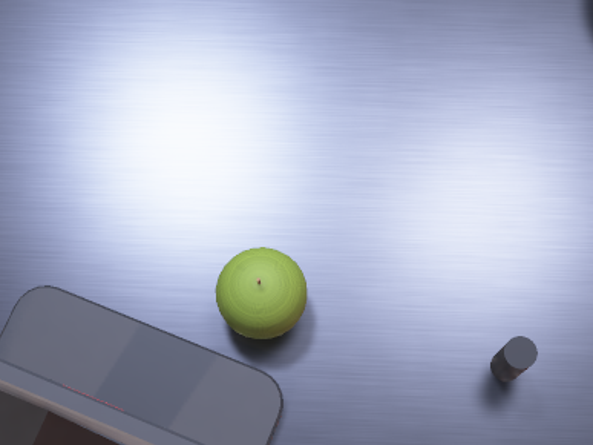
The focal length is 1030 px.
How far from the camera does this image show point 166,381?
0.758 metres

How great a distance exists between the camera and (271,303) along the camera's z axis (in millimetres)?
723

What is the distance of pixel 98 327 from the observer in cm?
77.1

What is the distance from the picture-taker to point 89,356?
2.507 feet

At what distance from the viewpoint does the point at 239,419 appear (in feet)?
2.454

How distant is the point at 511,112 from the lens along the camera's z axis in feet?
2.709

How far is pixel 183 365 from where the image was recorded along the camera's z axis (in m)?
0.761

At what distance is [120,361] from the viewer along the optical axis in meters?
0.763

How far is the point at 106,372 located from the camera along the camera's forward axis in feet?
2.495

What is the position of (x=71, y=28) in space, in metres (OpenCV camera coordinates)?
(-0.186, -0.160, 0.856)
